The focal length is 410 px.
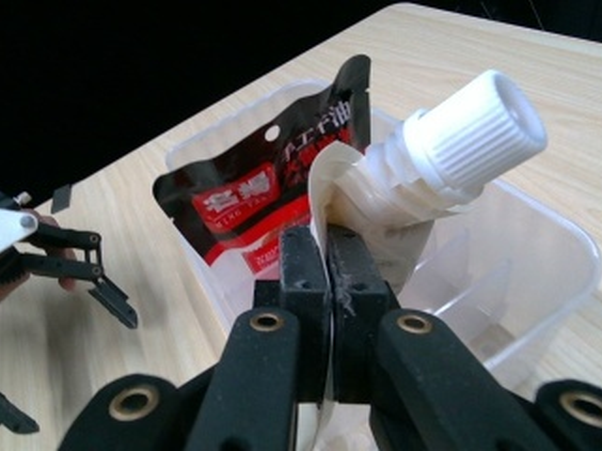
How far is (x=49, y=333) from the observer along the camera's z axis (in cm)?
32.3

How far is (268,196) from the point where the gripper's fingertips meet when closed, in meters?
0.098

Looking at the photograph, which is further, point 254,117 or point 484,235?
point 254,117

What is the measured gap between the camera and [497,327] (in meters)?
0.236

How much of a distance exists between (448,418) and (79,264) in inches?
10.31

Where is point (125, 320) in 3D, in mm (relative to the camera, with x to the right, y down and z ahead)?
(-119, 64, 268)

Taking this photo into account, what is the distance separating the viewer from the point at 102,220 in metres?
0.411

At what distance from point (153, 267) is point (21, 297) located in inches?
5.40

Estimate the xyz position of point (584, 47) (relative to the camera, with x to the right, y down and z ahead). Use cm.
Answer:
(26.0, -16.4, 39.1)

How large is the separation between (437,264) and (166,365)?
0.622ft

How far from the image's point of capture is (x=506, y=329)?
23.4 cm

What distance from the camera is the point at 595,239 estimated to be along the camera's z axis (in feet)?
0.851

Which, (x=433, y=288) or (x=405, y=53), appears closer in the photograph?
(x=433, y=288)

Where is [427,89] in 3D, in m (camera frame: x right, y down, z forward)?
(0.126, -0.136, 0.415)

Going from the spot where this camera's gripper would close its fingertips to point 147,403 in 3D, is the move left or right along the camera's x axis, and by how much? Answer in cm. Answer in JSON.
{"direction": "left", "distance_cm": 2.3}

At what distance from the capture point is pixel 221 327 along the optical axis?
0.286m

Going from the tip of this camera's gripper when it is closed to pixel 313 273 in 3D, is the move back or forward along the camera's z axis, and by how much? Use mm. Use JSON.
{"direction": "back", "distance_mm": 28}

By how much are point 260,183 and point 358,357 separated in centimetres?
12.9

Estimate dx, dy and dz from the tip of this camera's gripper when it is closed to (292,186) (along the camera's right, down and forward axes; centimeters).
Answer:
(-0.6, -2.7, 10.1)

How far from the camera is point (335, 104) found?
0.197 m

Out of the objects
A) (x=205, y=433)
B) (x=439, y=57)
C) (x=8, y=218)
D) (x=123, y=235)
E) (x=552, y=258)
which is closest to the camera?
(x=205, y=433)

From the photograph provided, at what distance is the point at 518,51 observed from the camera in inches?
16.38

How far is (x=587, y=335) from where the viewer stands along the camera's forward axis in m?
0.224

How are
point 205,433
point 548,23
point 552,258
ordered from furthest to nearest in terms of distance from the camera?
1. point 548,23
2. point 552,258
3. point 205,433

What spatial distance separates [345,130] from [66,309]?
285mm

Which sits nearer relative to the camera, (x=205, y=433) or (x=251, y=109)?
(x=205, y=433)

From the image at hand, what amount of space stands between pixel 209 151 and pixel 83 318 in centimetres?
17.5
